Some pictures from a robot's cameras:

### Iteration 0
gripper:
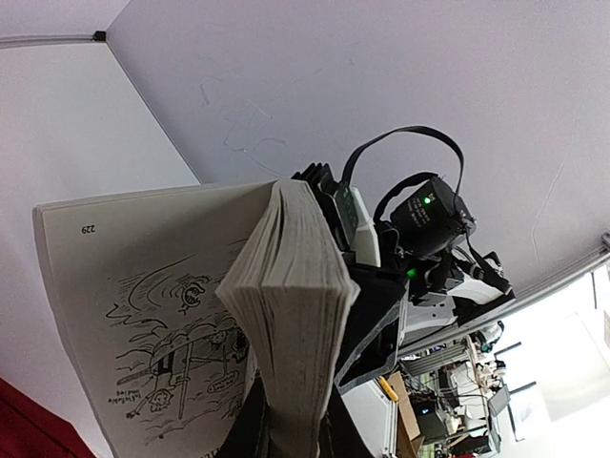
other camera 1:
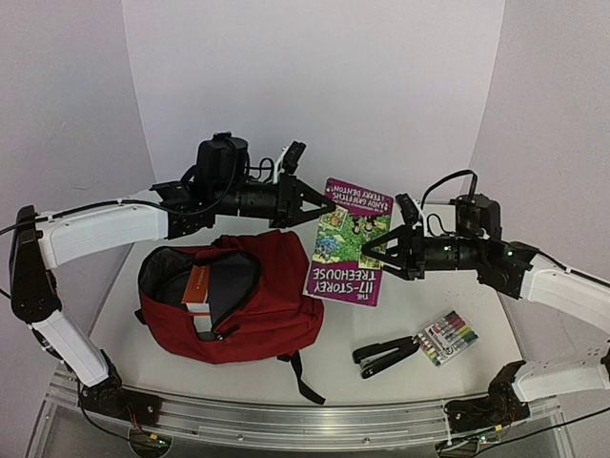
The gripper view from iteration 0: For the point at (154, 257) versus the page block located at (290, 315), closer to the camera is the page block located at (290, 315).

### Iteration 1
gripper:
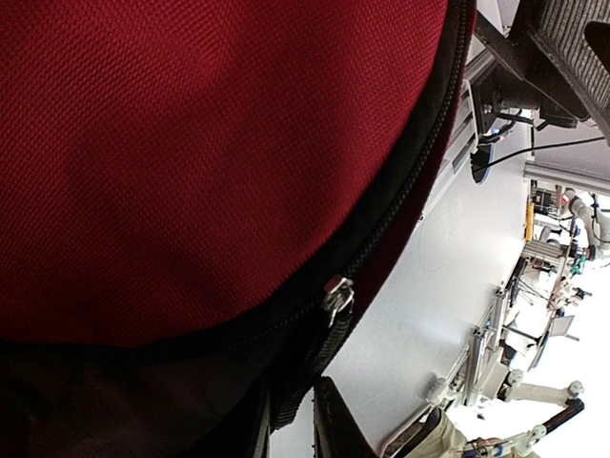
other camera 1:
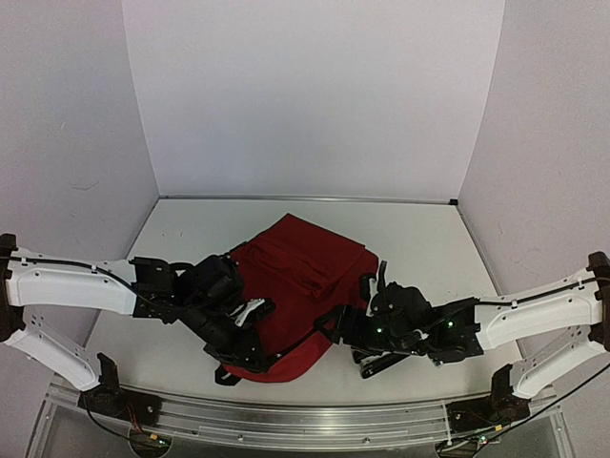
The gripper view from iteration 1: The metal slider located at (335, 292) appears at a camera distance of 0.085m.

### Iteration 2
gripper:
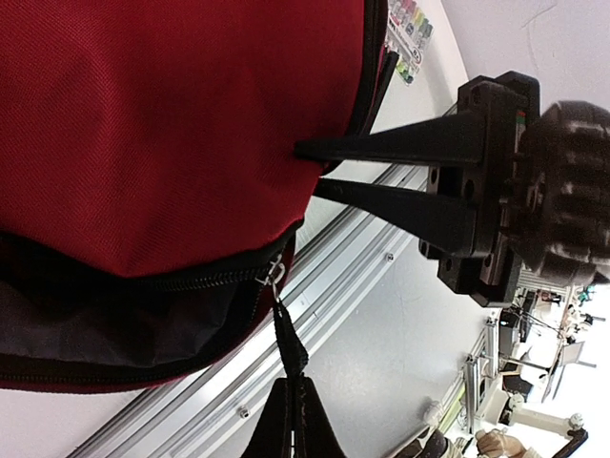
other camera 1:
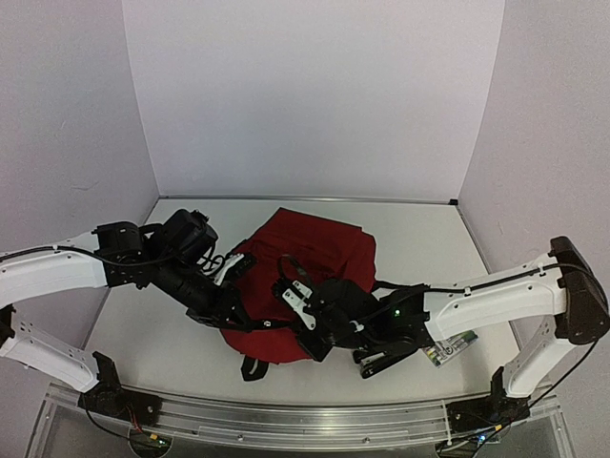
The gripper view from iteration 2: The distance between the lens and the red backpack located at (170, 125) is 0.141m.
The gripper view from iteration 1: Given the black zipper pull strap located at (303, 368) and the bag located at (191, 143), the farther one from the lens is the black zipper pull strap.
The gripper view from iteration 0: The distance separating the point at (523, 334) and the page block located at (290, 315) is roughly 4.569m.
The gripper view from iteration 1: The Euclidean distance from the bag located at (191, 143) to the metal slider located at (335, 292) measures 0.052m.
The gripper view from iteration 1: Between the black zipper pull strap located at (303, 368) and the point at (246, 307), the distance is 0.024m.
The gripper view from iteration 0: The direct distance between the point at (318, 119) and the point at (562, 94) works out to 0.485m.
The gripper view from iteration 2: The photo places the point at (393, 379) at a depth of 0.443m.
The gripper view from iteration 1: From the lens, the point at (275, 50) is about 0.061m away.
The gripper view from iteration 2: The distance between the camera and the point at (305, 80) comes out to 0.160m.
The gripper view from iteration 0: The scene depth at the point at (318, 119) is 0.588m.
